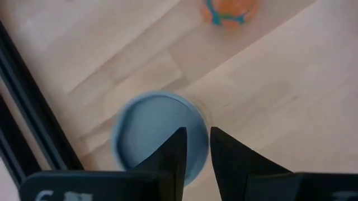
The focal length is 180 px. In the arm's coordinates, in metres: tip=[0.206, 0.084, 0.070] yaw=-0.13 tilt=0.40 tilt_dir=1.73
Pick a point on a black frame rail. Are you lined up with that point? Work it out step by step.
Black frame rail: at (35, 133)
Spot straight below the gripper: (197, 133)
Offset right in the image ≈ -0.186 m
Offset up in the image ≈ -0.013 m
Image right, in the arm's axes = (cos(yaw), sin(yaw)) = (cos(-0.13), sin(-0.13)) = (0.992, -0.130)
Image up, in the arm's axes = (-sin(yaw), cos(yaw)) = (0.130, 0.992)
Move = offset right * image right + offset up * image up = -0.186 * (0.992, -0.130) + (-0.013) * (0.130, 0.992) = (-0.186, 0.011) m
New position = tip + move = (0.206, 0.084) + (-0.186, 0.011) = (0.020, 0.095) m
Distance to move = sqrt((-0.186)^2 + 0.011^2) = 0.186 m
Lined up (within 0.02 m)? 0.186 >= 0.02, so no
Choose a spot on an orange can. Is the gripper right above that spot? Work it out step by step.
Orange can: at (229, 11)
Spot straight below the gripper: (197, 133)
Offset right in the image ≈ 0.031 m
Offset up in the image ≈ 0.115 m
Image right, in the arm's axes = (cos(yaw), sin(yaw)) = (cos(-0.13), sin(-0.13)) = (0.992, -0.130)
Image up, in the arm's axes = (-sin(yaw), cos(yaw)) = (0.130, 0.992)
Move = offset right * image right + offset up * image up = 0.031 * (0.992, -0.130) + 0.115 * (0.130, 0.992) = (0.046, 0.110) m
New position = tip + move = (0.206, 0.084) + (0.046, 0.110) = (0.252, 0.194) m
Distance to move = sqrt(0.046^2 + 0.110^2) = 0.119 m
Lined up (within 0.02 m)? 0.119 >= 0.02, so no
